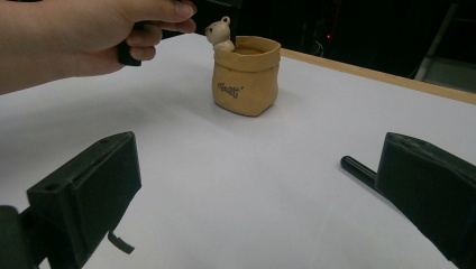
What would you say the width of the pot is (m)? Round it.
0.07 metres
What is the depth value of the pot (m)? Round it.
0.27 metres
